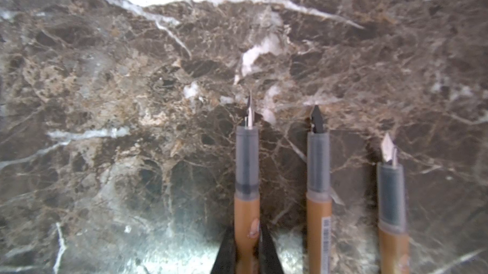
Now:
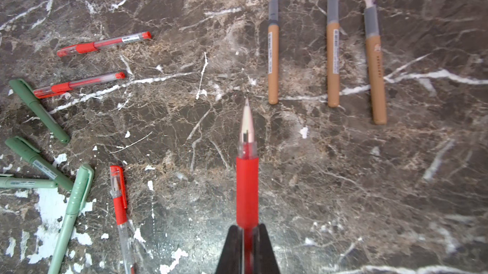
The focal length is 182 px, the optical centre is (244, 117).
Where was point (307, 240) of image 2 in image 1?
out of view
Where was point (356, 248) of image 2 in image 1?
out of view
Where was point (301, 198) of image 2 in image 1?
out of view
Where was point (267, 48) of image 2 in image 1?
[191, 223]
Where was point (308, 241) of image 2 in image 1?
out of view
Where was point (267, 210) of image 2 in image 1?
out of view
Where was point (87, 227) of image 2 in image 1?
out of view
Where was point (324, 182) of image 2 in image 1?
out of view
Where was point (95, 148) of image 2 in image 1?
out of view
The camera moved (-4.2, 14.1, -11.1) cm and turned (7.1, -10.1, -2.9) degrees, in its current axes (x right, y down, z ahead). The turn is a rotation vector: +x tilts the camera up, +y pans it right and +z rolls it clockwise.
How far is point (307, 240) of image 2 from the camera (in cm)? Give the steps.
Match in image 1: out of view, so can't triangulate
Estimated depth ≈ 18.0 cm
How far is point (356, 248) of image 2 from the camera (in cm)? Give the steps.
Match in image 1: out of view, so can't triangulate
Estimated depth ≈ 17.1 cm
